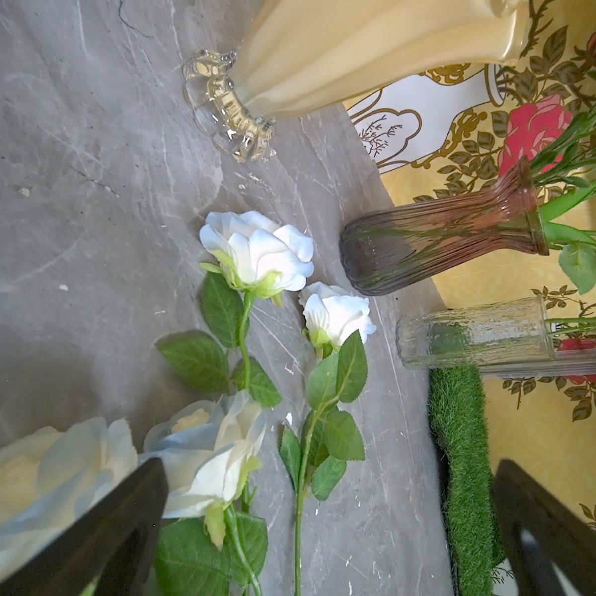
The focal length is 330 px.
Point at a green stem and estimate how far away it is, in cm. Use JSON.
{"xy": [247, 294], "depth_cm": 26.0}
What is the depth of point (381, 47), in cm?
20.6
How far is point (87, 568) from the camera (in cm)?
6.7
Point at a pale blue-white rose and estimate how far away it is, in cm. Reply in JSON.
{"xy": [263, 253], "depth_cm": 23.7}
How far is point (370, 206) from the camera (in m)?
0.533
